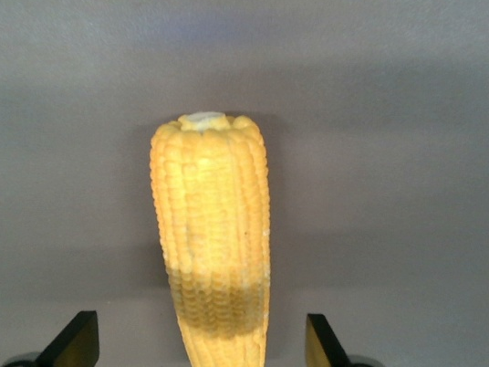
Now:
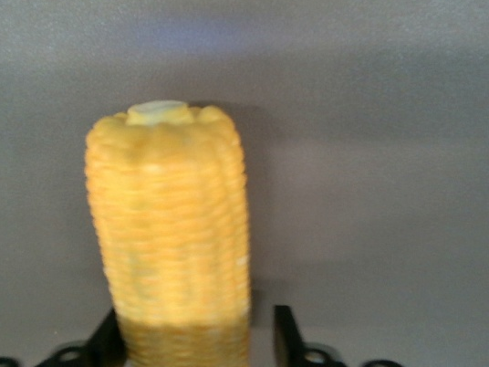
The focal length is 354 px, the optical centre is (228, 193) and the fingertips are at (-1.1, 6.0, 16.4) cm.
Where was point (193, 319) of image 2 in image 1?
[230, 275]
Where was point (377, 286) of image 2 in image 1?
[371, 255]
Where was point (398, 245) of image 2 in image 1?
[387, 221]
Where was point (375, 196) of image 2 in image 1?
[368, 182]
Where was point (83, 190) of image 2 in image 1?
[142, 181]
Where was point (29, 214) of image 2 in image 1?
[93, 202]
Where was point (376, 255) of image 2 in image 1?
[370, 229]
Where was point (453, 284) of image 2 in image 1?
[433, 253]
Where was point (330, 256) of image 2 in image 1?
[333, 231]
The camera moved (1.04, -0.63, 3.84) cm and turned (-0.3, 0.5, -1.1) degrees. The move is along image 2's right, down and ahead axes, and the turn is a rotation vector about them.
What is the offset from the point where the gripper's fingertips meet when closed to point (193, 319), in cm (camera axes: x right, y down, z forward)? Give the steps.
Match in image 1: (230, 275)
Lens distortion: small
With the camera's turn undone = (230, 275) rotated by (0.3, -0.5, 1.1) degrees = (225, 273)
Disparity in y = 273 − 319 = -46 px
Pixels from centre = 273 − 193 = 80 px
Depth = (focal length × move down − pixels from centre × move ahead) / disparity = (354 × (-0.63) − 80 × 3.84) / (-46) = (-223.02 − 307.2) / (-46) = -530.22 / (-46) = 11.5 cm
Right of the camera = (x − centre x) × depth / focal length = (193 − 228) × 11.5 / 354 = -1.1 cm
Down from the camera = (y − centre y) × depth / focal length = (319 − 193) × 11.5 / 354 = 4.1 cm
Offset = (right, down, depth) − fingertips = (-1.1, 4.1, 11.5) − (-1.1, 6.0, 16.4) = (0.0, -1.9, -4.9) cm
Between the fingers? no
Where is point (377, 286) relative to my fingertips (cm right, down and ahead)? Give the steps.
Match in image 1: (371, 255)
Lens distortion: small
With the camera's turn undone = (371, 255) rotated by (0.3, -0.5, 1.1) degrees = (366, 256)
Disparity in y = 256 − 286 = -30 px
Pixels from centre = 256 − 193 = 63 px
Depth = (focal length × move down − pixels from centre × move ahead) / disparity = (354 × (-0.63) − 63 × 3.84) / (-30) = (-223.02 − 241.92) / (-30) = -464.94 / (-30) = 15.5 cm
Right of the camera = (x − centre x) × depth / focal length = (377 − 228) × 15.5 / 354 = 6.5 cm
Down from the camera = (y − centre y) × depth / focal length = (286 − 193) × 15.5 / 354 = 4.1 cm
Offset = (right, down, depth) − fingertips = (6.5, 4.1, 15.5) − (-1.1, 6.0, 16.4) = (7.6, -1.9, -0.9) cm
Between the fingers? no
